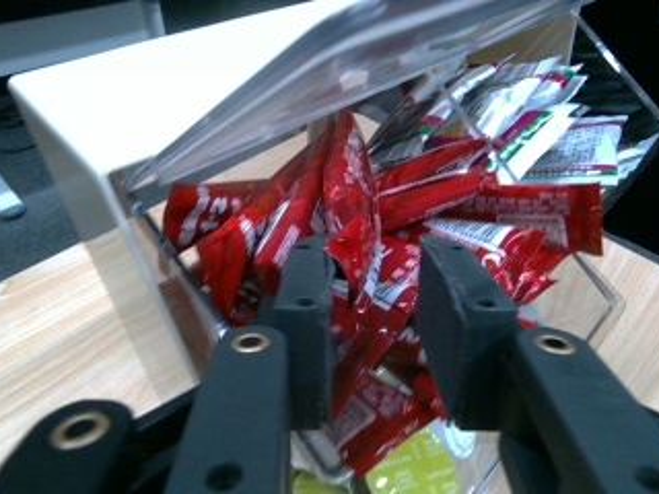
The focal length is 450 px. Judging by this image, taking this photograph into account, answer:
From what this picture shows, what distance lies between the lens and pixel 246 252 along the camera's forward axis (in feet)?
0.392

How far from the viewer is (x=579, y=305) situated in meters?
0.310

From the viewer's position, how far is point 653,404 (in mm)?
342

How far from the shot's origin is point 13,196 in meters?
1.330

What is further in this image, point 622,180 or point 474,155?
point 622,180

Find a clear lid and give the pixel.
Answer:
[359,62]

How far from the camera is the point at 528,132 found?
0.200 m

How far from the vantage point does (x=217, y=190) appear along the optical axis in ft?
0.451

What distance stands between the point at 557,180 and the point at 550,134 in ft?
0.070

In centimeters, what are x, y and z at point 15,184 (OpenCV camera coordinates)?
(-101.4, -20.3, 142.8)

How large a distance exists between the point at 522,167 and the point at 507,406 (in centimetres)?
14.4

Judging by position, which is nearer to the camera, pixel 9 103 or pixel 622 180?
pixel 622 180

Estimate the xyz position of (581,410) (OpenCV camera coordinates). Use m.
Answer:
(0.031, 0.020, 0.054)

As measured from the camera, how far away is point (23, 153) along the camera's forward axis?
5.064ft

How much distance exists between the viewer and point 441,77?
20.9 cm

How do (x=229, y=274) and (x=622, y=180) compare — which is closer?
(x=229, y=274)

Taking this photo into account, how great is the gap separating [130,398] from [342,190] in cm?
27.7

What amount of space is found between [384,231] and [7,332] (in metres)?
0.345
